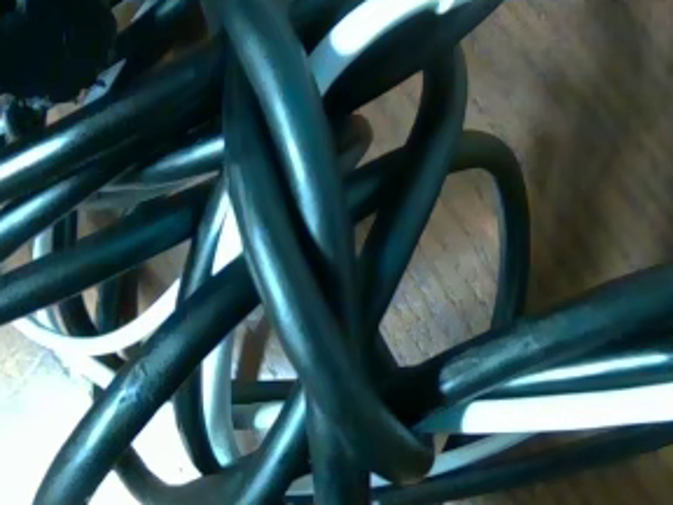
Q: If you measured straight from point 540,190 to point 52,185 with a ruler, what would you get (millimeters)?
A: 81 mm
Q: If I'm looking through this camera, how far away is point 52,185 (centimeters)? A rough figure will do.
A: 9 cm
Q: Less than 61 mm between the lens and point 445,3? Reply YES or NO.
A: NO
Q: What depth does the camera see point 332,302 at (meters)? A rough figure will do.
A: 0.07 m
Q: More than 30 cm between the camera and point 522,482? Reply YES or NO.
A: NO
